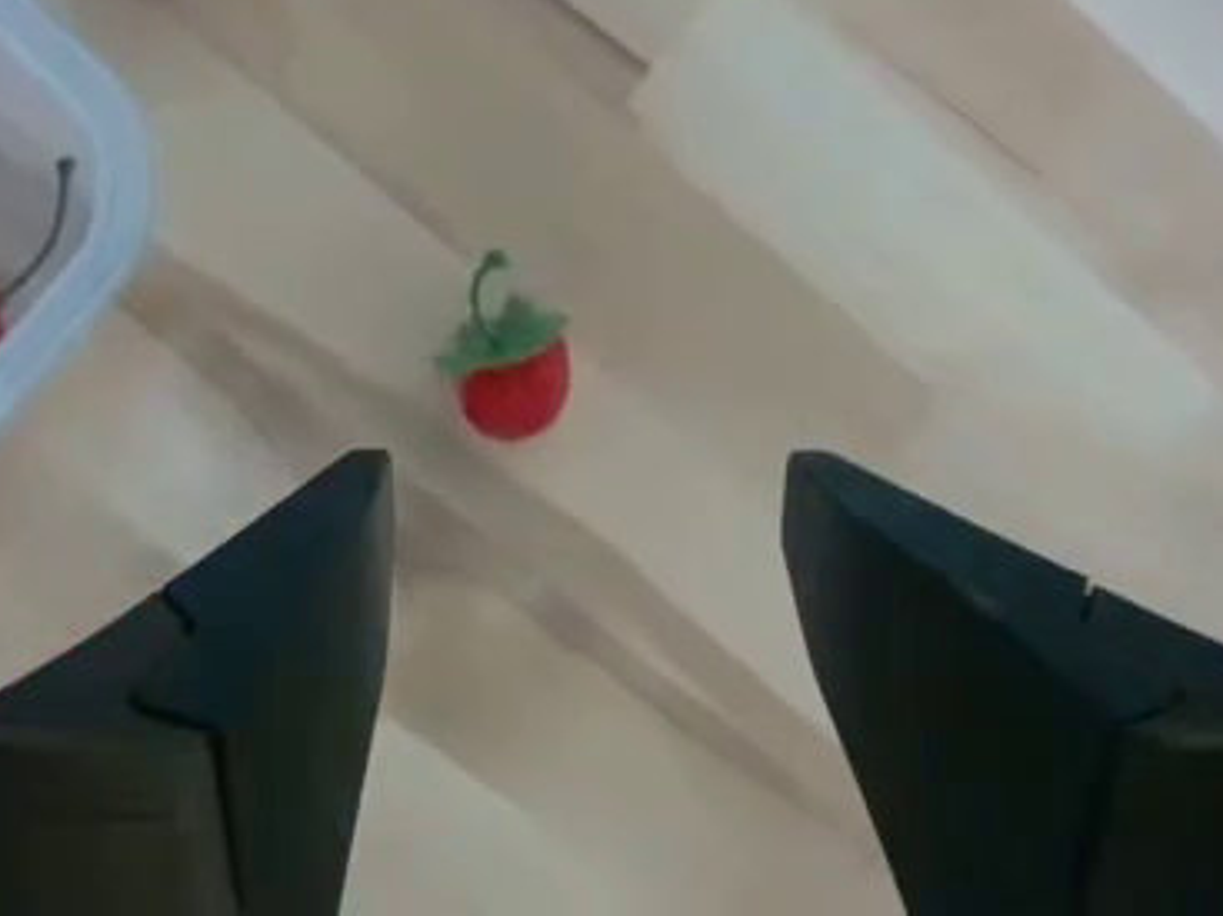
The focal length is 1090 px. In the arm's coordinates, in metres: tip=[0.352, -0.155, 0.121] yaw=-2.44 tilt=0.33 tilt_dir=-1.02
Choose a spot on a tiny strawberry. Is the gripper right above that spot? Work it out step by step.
Tiny strawberry: at (518, 368)
Where the gripper would land: (539, 386)
Error right in the image ≈ -0.005 m
Error up in the image ≈ 0.004 m
Image right, in the arm's axes = (cos(yaw), sin(yaw)) = (cos(-2.44), sin(-2.44)) = (-0.764, -0.645)
Image up, in the arm's axes = (-sin(yaw), cos(yaw)) = (0.645, -0.764)
Move = error right × image right + error up × image up = -0.005 × (-0.764, -0.645) + 0.004 × (0.645, -0.764) = (0.006, 0.000) m
New position = tip + move = (0.352, -0.155) + (0.006, 0.000) = (0.358, -0.155) m
Length of the move = √(0.006² + 0.000²) = 0.006 m
Lined up (within 0.02 m)? 0.006 < 0.02, so yes
